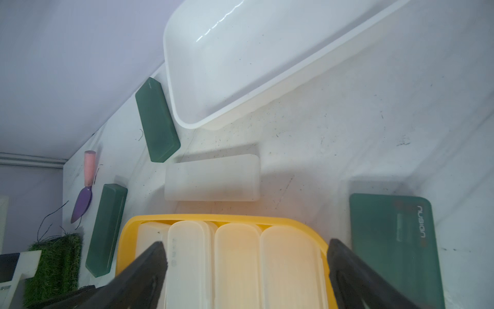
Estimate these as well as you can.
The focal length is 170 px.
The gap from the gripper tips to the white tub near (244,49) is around 33 cm.
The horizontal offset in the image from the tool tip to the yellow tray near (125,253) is 21 cm left.
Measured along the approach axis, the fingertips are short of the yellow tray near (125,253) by 14 cm.
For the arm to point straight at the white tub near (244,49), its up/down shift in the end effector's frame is 10 cm up.
